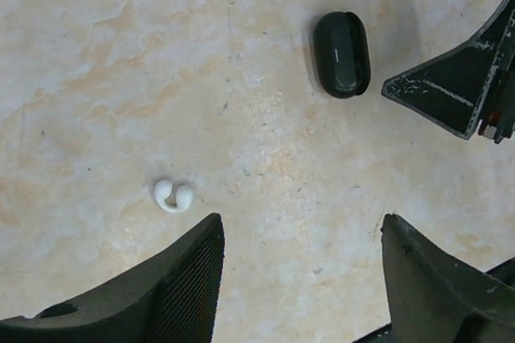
[request] will need to grip the black charging case at pixel x=340, y=32, how wide is it
(Unit: centimeters) Return JSON.
[reply] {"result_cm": 4.3}
[request] What is the longest measurement of the black charging case at pixel x=340, y=32 in centimeters? Return JSON.
[reply] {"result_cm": 6.5}
[request] distance the white earbud at pixel x=163, y=189 and the black charging case at pixel x=340, y=32
(Unit: centimeters) Return JSON.
[reply] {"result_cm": 17.6}
